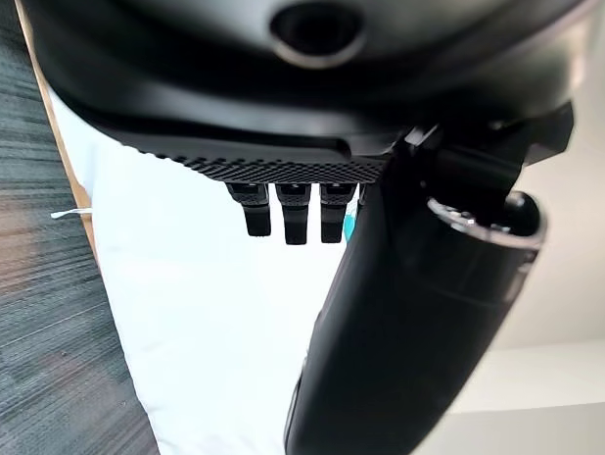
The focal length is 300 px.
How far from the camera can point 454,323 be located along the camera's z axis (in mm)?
60

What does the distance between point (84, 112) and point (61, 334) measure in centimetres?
79.6

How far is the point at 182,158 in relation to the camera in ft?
0.247

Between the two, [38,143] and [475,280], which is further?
[38,143]

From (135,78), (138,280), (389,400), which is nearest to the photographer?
(135,78)

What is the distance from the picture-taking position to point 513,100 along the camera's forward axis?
0.051 metres

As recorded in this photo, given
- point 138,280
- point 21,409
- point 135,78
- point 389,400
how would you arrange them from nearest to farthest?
1. point 135,78
2. point 389,400
3. point 138,280
4. point 21,409

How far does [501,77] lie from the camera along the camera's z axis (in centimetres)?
4.7

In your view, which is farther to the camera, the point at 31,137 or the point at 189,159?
the point at 31,137

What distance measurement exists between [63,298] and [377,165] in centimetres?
81.9

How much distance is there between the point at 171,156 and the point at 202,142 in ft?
0.042

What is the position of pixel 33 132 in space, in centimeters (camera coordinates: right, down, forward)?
(-58.9, -20.7, 68.9)

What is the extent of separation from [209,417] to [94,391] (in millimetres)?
429

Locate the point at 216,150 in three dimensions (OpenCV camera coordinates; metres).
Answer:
(-0.019, -0.017, 0.069)

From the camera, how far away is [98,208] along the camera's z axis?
0.394 meters

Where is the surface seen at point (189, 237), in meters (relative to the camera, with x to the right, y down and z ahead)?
(-0.142, 0.013, 0.382)

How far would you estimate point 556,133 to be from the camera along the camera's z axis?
92mm

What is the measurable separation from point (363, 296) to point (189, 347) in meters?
0.415

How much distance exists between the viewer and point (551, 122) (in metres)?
0.088

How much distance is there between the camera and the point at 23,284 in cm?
60.6

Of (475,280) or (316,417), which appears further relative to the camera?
(316,417)

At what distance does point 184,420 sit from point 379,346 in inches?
19.60

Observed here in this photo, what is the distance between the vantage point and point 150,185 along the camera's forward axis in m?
0.371
